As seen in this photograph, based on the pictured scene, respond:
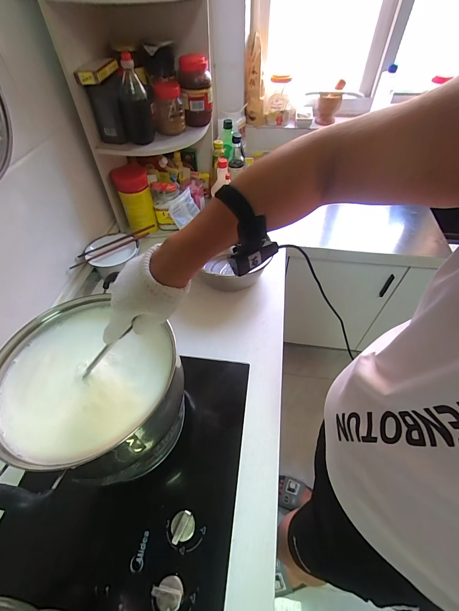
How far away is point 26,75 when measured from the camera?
588mm

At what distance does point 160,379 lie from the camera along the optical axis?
0.433 meters

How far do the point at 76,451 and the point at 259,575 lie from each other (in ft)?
1.177

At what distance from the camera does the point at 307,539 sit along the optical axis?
57.9cm

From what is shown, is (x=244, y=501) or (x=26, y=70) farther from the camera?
(x=26, y=70)

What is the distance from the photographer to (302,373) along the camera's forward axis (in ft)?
4.832

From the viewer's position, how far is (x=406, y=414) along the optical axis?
0.258 m

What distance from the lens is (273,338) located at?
29.36 inches

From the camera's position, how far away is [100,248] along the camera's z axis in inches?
32.23

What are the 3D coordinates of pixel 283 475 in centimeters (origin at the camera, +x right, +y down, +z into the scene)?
(22.7, 71.0, 116.6)

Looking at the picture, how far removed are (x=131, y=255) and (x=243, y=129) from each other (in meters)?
0.801

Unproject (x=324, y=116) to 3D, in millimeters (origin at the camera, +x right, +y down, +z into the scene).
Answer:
(416, -829, 1228)

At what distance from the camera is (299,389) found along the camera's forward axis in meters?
1.461

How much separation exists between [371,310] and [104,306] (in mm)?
1071

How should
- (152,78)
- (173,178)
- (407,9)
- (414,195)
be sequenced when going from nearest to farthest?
1. (414,195)
2. (152,78)
3. (173,178)
4. (407,9)

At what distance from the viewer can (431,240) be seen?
0.965m

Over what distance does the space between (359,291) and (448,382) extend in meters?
0.978

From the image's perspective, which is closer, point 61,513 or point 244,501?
point 244,501

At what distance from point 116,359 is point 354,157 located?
0.435 metres

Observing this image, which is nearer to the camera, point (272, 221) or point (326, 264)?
point (272, 221)

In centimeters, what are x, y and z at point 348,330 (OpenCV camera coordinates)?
(55.3, 11.5, 130.5)

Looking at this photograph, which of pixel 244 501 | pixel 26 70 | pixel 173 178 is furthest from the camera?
pixel 173 178

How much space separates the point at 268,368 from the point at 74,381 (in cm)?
41.7
